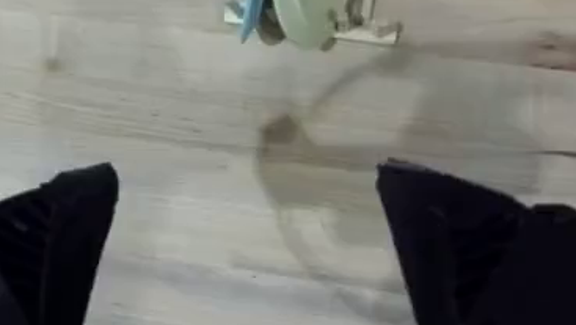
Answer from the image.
What's the distance from my viewpoint to the spot at pixel (328, 201) in inches? Number only.
17.5

How far does the spot at pixel (573, 83) lie from the point of view of this shot in inches? Number only.
16.5

I'm wondering how far the spot at pixel (270, 138) is from the spot at pixel (573, 83). Answer in inches. Number only.
8.6

Give me the depth of the spot at pixel (112, 288). Answer in inches. Number only.
18.4

What's the 3D distance the spot at pixel (157, 286) to the spot at pixel (112, 288) in inches? Number only.
1.5

What's the straight distance from the spot at pixel (361, 62) over to the spot at pixel (29, 13) in inches? Number only.
10.6

Could you estimate how far the spot at pixel (361, 62) is from the camera in inches? Number only.
16.9

